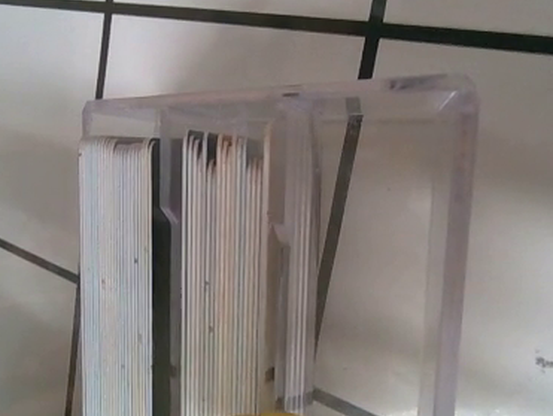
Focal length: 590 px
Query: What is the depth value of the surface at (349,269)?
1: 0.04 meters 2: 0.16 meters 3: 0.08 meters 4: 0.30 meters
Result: 2
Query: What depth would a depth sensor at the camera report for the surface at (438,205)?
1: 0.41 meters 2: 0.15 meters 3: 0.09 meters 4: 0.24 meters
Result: 2
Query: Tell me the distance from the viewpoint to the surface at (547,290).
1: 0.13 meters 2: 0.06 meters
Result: 1
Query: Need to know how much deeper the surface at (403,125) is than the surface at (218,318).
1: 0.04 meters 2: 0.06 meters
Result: 1
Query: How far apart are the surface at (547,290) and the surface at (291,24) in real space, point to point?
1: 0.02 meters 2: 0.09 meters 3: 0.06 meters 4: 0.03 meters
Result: 2
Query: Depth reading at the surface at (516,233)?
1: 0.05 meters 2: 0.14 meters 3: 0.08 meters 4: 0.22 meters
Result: 2
